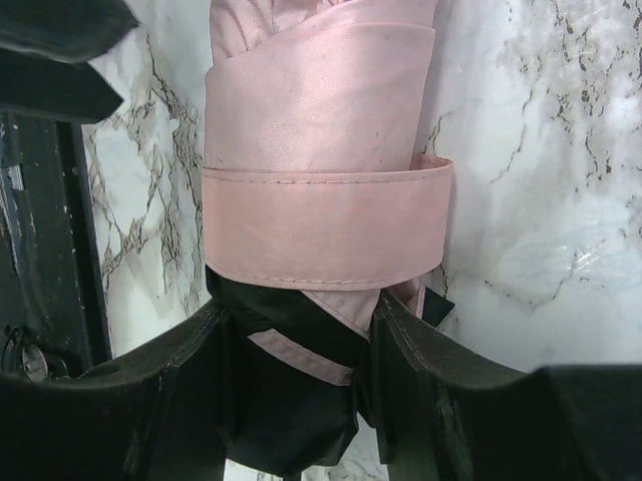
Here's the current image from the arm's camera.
**Question:** Between the spot at column 615, row 72 and the spot at column 384, row 152, what's the distance (inches)?
**Answer:** 2.7 inches

**Question:** What is the Euclidean distance between the spot at column 606, row 90 and the pink strap near column 326, row 225 (inches)?
**Answer:** 3.5 inches

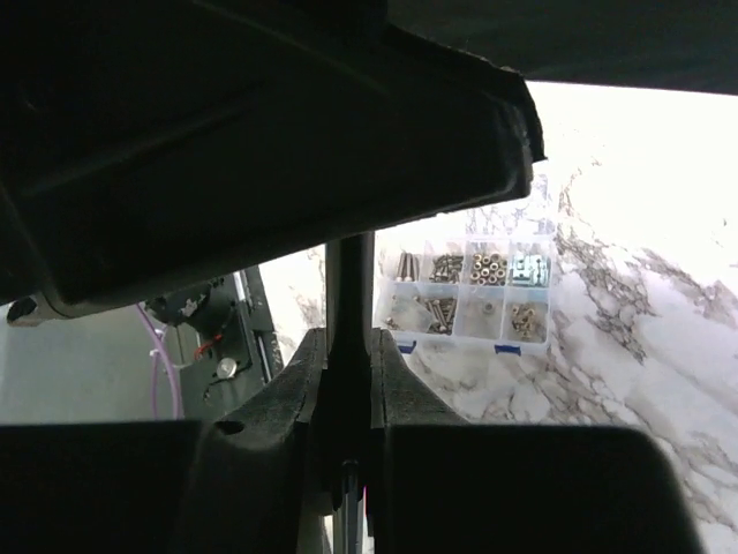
**Question:** Between the dark bulk near column 231, row 150 and the shaft near column 348, row 283, what's the distance (inches)?
**Answer:** 1.5 inches

**Question:** What is the Euclidean distance between the spot at column 622, row 197 and the spot at column 54, row 381 (inches)?
**Answer:** 34.6 inches

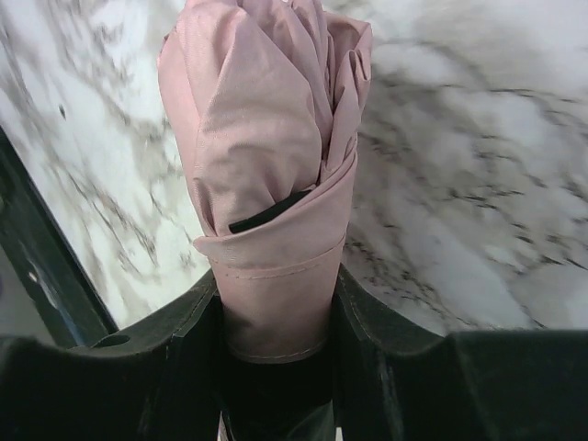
**Question:** Between the umbrella near column 267, row 184 and the spot at column 422, row 67, what's the distance (inches)?
**Answer:** 3.8 inches

**Question:** What is the Euclidean distance between the spot at column 503, row 268 and the spot at column 118, row 351 (inches)?
**Answer:** 5.7 inches

